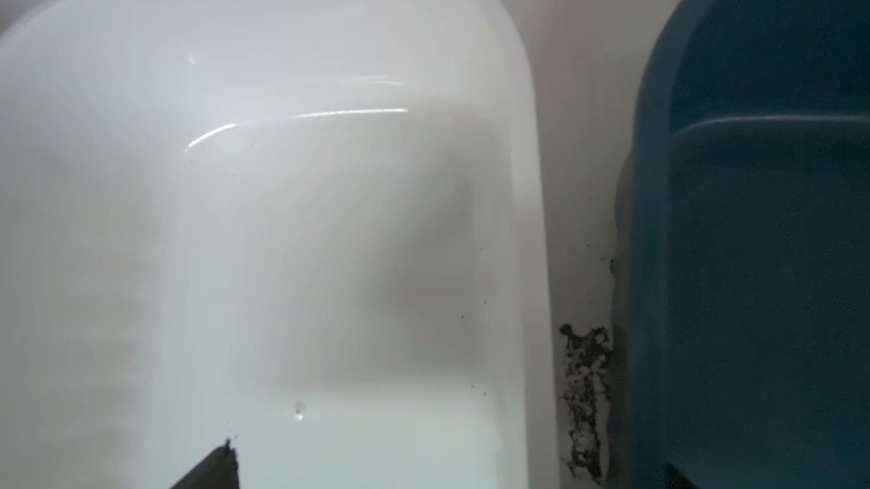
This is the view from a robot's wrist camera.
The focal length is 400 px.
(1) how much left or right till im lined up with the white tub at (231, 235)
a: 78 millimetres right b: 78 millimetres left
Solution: b
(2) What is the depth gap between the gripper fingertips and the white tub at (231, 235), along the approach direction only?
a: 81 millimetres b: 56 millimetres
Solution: a
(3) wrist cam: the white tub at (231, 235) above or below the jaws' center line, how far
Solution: 17 millimetres up
